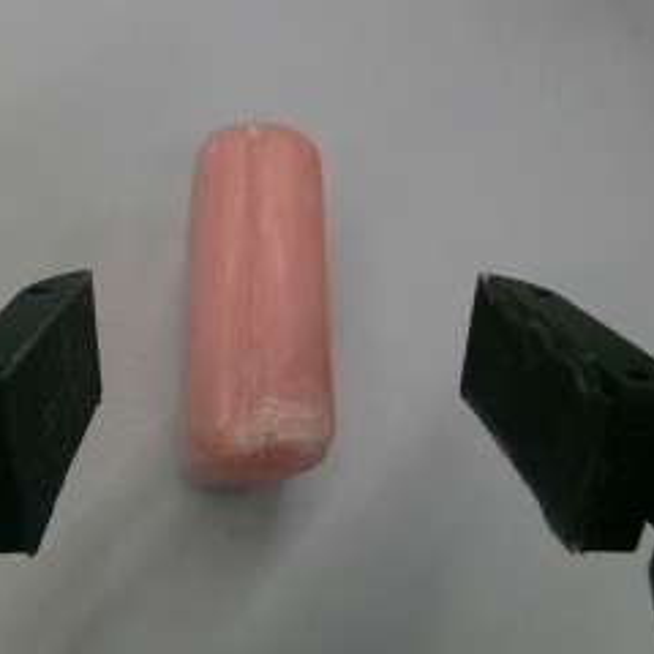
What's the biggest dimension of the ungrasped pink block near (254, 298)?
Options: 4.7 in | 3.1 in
3.1 in

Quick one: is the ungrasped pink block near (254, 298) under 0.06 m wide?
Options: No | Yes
Yes

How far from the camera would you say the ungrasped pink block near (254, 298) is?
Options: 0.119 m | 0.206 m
0.119 m

